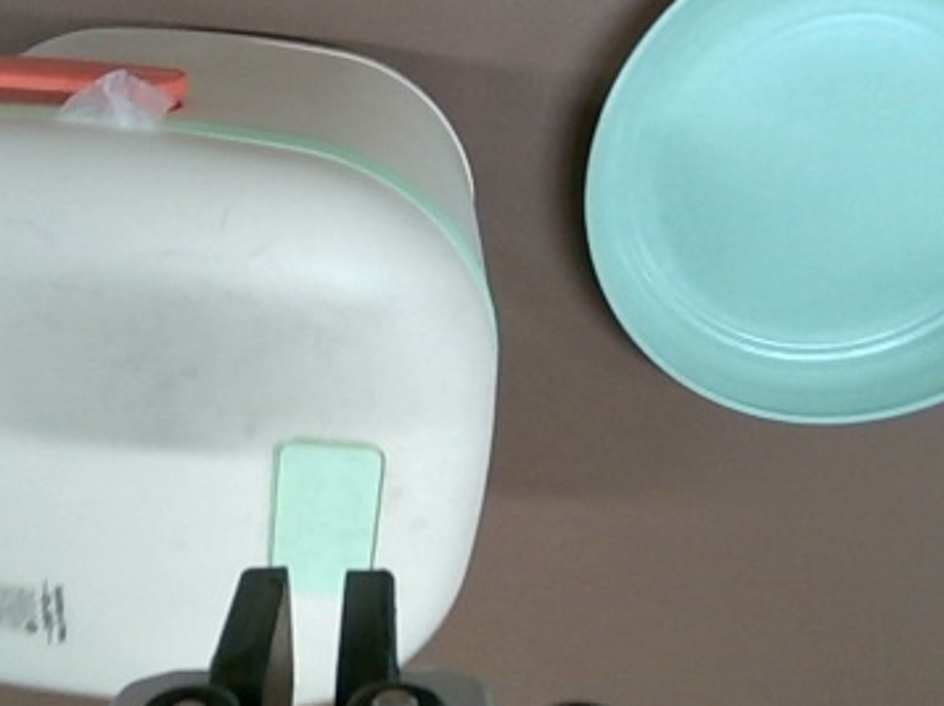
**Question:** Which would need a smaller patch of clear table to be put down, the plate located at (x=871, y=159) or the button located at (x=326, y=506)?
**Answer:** the button

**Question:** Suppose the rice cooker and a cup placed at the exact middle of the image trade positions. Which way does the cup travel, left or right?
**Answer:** left

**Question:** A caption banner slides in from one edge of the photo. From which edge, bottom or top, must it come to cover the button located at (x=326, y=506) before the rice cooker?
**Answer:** bottom

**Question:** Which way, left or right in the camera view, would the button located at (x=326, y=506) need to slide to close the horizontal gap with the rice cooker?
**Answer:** left

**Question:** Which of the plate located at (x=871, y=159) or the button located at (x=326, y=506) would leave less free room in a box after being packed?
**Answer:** the plate

